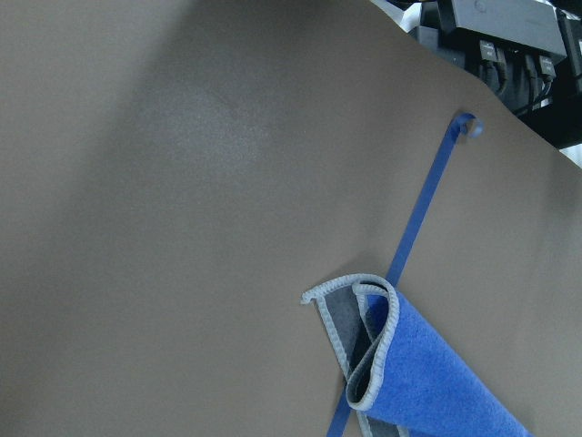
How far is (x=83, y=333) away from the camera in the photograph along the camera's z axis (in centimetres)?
20.3

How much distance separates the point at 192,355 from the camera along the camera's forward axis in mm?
221

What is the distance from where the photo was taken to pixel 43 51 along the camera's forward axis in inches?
8.26

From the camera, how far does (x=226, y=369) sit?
227mm

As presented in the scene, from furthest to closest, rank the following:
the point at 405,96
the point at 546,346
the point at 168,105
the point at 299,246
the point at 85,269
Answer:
the point at 546,346 → the point at 405,96 → the point at 299,246 → the point at 168,105 → the point at 85,269

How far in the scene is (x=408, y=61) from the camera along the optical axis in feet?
0.970

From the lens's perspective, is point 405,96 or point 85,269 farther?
point 405,96

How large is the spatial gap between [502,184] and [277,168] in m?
0.180

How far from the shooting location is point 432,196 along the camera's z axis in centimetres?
29.1

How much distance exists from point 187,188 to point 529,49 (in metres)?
0.373

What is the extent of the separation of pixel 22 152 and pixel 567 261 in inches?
15.04

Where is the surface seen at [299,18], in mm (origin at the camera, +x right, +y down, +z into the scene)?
(5, -126, 267)

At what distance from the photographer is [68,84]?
213 mm

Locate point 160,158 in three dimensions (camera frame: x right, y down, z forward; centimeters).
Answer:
(-7.1, -3.1, 22.6)

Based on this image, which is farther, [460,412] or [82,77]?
[460,412]

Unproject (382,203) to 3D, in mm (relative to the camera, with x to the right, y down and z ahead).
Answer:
(59, -9, 276)

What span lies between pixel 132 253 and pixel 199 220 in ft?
0.126

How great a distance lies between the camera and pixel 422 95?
11.70 inches

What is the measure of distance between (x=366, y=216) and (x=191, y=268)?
114 millimetres

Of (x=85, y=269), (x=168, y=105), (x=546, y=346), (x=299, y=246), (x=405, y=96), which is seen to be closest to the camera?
(x=85, y=269)

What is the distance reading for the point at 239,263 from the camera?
0.773 feet

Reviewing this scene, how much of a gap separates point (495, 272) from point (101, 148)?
0.272 meters

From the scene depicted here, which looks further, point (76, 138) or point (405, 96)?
point (405, 96)
